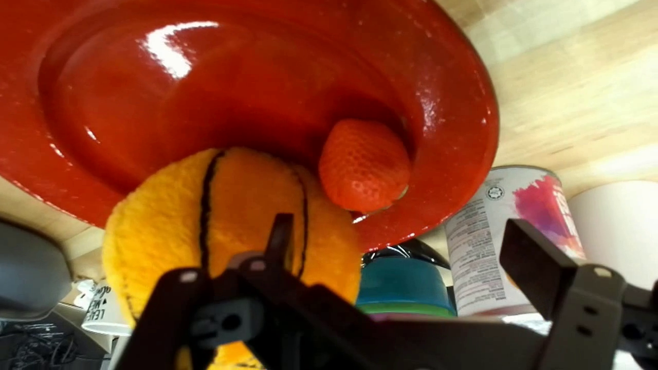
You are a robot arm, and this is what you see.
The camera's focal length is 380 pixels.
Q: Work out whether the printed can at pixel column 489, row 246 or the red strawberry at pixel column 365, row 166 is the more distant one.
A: I'd go with the printed can.
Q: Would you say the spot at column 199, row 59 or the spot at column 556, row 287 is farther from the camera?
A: The spot at column 199, row 59 sits farther back.
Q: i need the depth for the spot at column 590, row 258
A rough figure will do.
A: Around 22 centimetres.
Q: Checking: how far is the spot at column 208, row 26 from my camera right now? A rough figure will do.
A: It's 14 centimetres away.
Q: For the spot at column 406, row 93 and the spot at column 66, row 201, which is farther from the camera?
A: The spot at column 66, row 201 sits farther back.
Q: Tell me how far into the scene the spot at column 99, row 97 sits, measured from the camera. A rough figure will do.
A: 17 centimetres from the camera.
